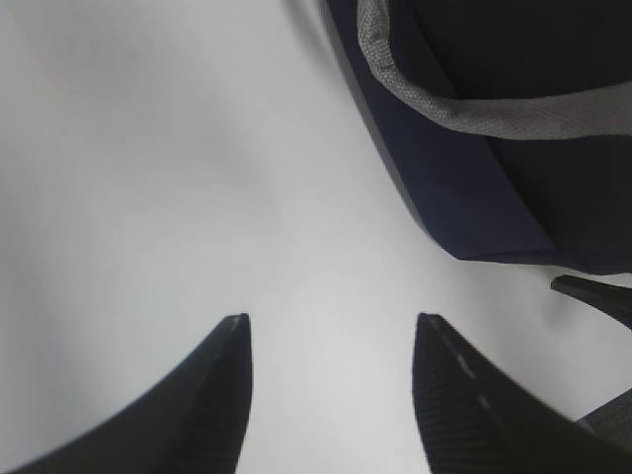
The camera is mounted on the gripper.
**Question:** Checking: how far is the spot at pixel (451, 366) from my camera right now in mm?
**Answer:** 92 mm

**Question:** what depth is the spot at pixel (111, 212) at
Measure in mm.
**Answer:** 377 mm

**Question:** The spot at pixel (110, 159) — depth in mm?
**Answer:** 372 mm

